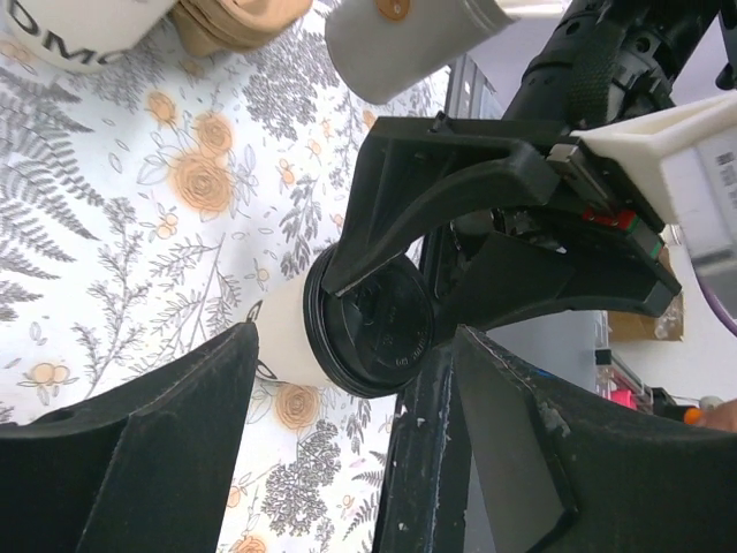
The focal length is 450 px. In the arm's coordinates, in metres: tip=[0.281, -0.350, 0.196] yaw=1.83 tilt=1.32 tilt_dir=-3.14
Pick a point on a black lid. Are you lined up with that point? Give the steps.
Black lid: at (370, 334)
Where the gripper would land, going straight down: (150, 378)
Error right in the picture ≈ 0.067 m
Error up in the picture ≈ 0.020 m
Picture right, in the arm's axes = (cos(yaw), sin(yaw)) = (cos(1.83), sin(1.83)) = (-0.256, 0.967)
Picture up, in the arm's axes = (-sin(yaw), cos(yaw)) = (-0.967, -0.256)
Move = error right * picture right + error up * picture up = 0.067 * (-0.256, 0.967) + 0.020 * (-0.967, -0.256) = (-0.036, 0.060) m
Target = tip + move = (0.281, -0.350) + (-0.036, 0.060) = (0.245, -0.290) m
Distance to move = sqrt((-0.036)^2 + 0.060^2) = 0.070 m
Lined up (within 0.02 m)? 0.070 >= 0.02, so no
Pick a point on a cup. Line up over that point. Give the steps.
Cup: at (77, 35)
Where the gripper would land, going straight down: (150, 378)
Error right in the picture ≈ -0.083 m
Error up in the picture ≈ 0.164 m
Picture right, in the arm's axes = (cos(yaw), sin(yaw)) = (cos(1.83), sin(1.83)) = (-0.256, 0.967)
Picture up, in the arm's axes = (-sin(yaw), cos(yaw)) = (-0.967, -0.256)
Move = error right * picture right + error up * picture up = -0.083 * (-0.256, 0.967) + 0.164 * (-0.967, -0.256) = (-0.137, -0.122) m
Target = tip + move = (0.281, -0.350) + (-0.137, -0.122) = (0.144, -0.472) m
Distance to move = sqrt((-0.137)^2 + (-0.122)^2) = 0.183 m
Lined up before moving (within 0.02 m)? 0.183 >= 0.02, so no
